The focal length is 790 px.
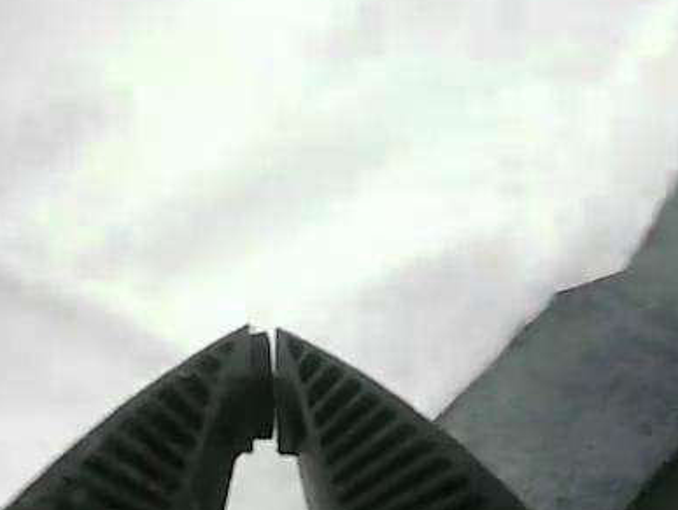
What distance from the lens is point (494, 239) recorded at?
0.668ft

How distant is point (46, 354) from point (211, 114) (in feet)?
0.24

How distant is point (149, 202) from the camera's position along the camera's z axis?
0.628 feet

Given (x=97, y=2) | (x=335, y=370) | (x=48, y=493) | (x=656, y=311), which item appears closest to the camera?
(x=48, y=493)

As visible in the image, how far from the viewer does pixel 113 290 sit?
196mm

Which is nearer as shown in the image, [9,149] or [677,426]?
[9,149]

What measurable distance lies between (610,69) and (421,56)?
47mm

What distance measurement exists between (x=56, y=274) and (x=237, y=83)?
0.210ft

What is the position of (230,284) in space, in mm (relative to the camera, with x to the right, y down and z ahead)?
(-27, 7, 199)

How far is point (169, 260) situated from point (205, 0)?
0.204 ft

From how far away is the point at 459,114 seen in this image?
195 mm

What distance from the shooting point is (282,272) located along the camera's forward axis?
0.654 ft

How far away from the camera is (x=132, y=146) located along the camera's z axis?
188 millimetres

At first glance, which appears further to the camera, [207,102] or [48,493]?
[207,102]

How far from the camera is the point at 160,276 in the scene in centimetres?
19.6

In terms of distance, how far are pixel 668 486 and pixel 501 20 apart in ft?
0.43

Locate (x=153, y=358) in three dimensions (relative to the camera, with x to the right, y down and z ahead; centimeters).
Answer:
(-4.7, 2.6, 20.1)

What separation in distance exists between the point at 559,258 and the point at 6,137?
139mm

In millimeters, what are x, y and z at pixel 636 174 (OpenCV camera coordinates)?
(75, -20, 204)

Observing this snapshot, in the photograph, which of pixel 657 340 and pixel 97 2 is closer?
pixel 97 2

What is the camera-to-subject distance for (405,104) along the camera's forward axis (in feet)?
0.63

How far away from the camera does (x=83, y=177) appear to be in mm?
188

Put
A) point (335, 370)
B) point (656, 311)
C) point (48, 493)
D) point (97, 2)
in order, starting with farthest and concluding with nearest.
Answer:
1. point (656, 311)
2. point (97, 2)
3. point (335, 370)
4. point (48, 493)
